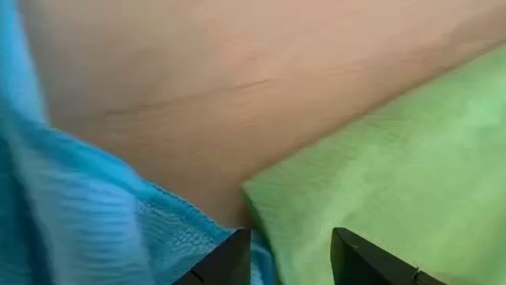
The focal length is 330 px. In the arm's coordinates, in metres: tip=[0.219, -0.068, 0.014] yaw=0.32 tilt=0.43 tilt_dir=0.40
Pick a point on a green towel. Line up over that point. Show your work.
Green towel: at (445, 177)
Spot straight below the gripper: (267, 229)
Error right in the image: about 0.093 m
Error up in the image: about 0.008 m
Image right, in the arm's axes = (cos(yaw), sin(yaw)) = (cos(0.32), sin(0.32)) = (0.949, 0.315)
Image up, in the arm's axes = (-sin(yaw), cos(yaw)) = (-0.315, 0.949)
Move = error right * image right + error up * image up = 0.093 * (0.949, 0.315) + 0.008 * (-0.315, 0.949) = (0.086, 0.037) m
Goal = tip + move = (0.219, -0.068) + (0.086, 0.037) = (0.305, -0.031) m
Length of the move = sqrt(0.086^2 + 0.037^2) = 0.094 m
Lined up to begin with (within 0.02 m)? 0.094 >= 0.02, so no
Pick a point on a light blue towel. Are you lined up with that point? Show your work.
Light blue towel: at (58, 236)
Spot straight below the gripper: (267, 229)
Error right in the image: about -0.064 m
Error up in the image: about 0.013 m (measured parallel to the ground, though from here the point appears below the landing spot)
Image right, in the arm's axes = (cos(yaw), sin(yaw)) = (cos(0.32), sin(0.32)) = (0.949, 0.315)
Image up, in the arm's axes = (-sin(yaw), cos(yaw)) = (-0.315, 0.949)
Move = error right * image right + error up * image up = -0.064 * (0.949, 0.315) + 0.013 * (-0.315, 0.949) = (-0.065, -0.008) m
Goal = tip + move = (0.219, -0.068) + (-0.065, -0.008) = (0.154, -0.076) m
Length of the move = sqrt((-0.065)^2 + (-0.008)^2) = 0.065 m
Lined up (within 0.02 m)? 0.065 >= 0.02, so no
